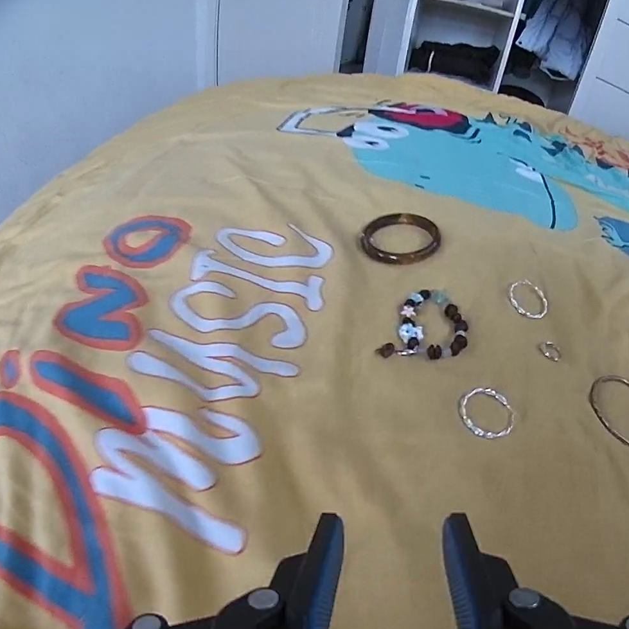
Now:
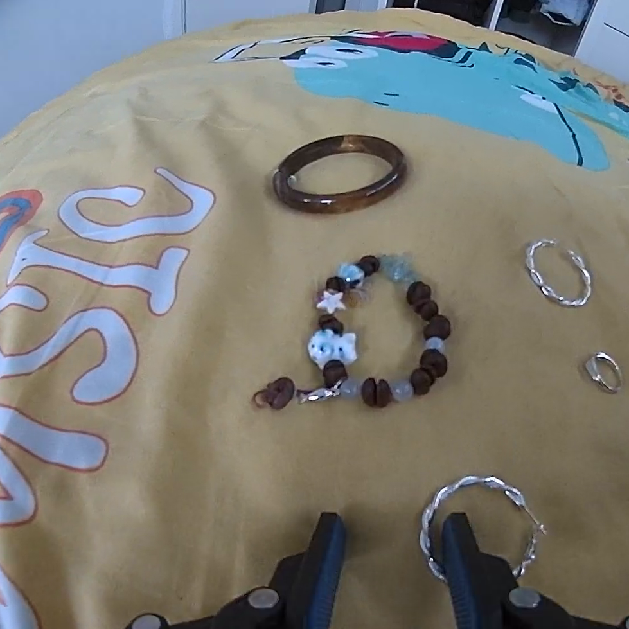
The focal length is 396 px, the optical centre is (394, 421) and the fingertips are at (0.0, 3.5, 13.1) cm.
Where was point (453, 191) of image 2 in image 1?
[469, 252]
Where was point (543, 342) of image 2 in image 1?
[518, 335]
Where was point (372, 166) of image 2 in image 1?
[419, 235]
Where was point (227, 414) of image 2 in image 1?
[361, 359]
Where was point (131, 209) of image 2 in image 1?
[277, 248]
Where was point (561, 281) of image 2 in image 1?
[529, 304]
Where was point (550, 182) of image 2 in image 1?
[529, 244]
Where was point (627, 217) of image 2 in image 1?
[581, 263]
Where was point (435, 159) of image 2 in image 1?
[458, 230]
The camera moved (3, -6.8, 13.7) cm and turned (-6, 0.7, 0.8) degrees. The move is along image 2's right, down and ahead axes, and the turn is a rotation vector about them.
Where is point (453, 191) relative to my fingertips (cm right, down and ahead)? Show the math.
Match in image 1: (469, 252)
Lens distortion: too large to triangulate
Estimated depth ~ 19.1 cm
Right of the camera ~ 3.3 cm
Down from the camera ~ -12.8 cm
Offset = (right, down, depth) - fingertips = (3.3, -12.8, 19.1) - (0.0, 3.5, 13.1) = (3.3, -16.3, 6.0) cm
If I closed now, would that point be between the fingertips? no
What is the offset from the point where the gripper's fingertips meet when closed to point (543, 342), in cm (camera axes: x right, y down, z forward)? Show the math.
Match in image 1: (518, 335)
Lens distortion: small
Corrected for the turn = (518, 335) rotated by (6, -0.7, -0.8) degrees = (515, 289)
Parallax in y = 289 - 342 = -53 px
Pixels from centre = 289 - 421 = -132 px
Depth = (focal length * move down - pixels from centre * move ahead) / parallax = (396 * (-6.8) - (-132) * 13.7) / (-53) = (-2692.8 - (-1808.4)) / (-53) = -884.4 / (-53) = 16.7 cm
Right of the camera ~ 6.7 cm
Down from the camera ~ -3.5 cm
Offset = (right, down, depth) - fingertips = (6.7, -3.5, 16.7) - (0.0, 3.5, 13.1) = (6.7, -7.0, 3.6) cm
If I closed now, would that point be between the fingertips? no
